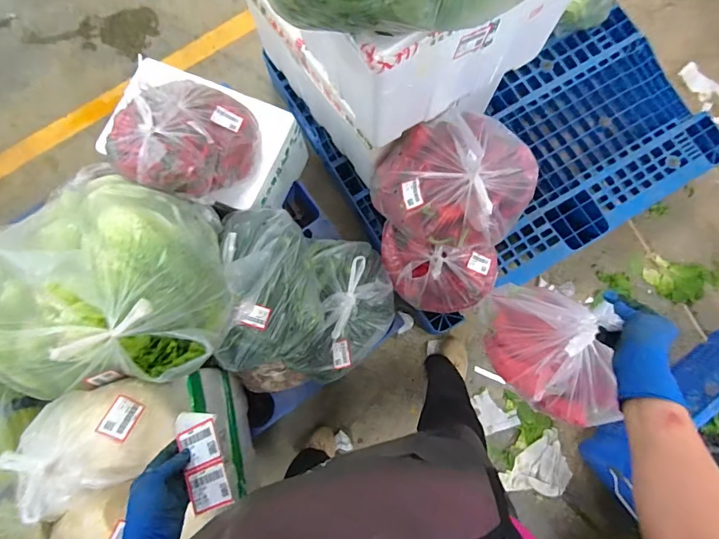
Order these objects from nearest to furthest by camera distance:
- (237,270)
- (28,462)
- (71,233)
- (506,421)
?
(28,462) < (71,233) < (237,270) < (506,421)

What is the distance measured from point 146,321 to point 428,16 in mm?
642

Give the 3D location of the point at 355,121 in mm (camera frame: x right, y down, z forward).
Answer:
(-9, -347, 994)

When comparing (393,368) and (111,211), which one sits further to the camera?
(393,368)

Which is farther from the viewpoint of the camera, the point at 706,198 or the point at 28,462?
the point at 706,198

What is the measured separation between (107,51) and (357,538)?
193.3 centimetres

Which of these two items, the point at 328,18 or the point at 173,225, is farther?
the point at 173,225

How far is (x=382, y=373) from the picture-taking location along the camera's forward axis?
137.9 cm

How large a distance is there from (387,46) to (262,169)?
21.06 inches

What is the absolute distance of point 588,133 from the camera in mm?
1356

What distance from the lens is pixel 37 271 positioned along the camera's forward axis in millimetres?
676

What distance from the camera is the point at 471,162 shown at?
899mm

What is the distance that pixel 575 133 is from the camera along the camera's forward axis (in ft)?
4.46

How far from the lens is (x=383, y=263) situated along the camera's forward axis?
46.27 inches

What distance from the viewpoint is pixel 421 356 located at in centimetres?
136.1

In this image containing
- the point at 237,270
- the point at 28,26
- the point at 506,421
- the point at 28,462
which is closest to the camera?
the point at 28,462

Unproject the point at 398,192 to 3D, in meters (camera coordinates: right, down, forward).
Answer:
(0.093, -0.182, 1.007)

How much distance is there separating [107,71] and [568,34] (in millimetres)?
1653

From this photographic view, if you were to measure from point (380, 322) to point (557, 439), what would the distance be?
27.04 inches

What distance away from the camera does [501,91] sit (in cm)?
136.8

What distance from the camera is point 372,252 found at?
119.8 cm

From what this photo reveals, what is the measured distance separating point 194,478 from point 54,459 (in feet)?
0.97

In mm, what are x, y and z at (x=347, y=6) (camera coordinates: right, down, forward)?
(-15, -329, 531)
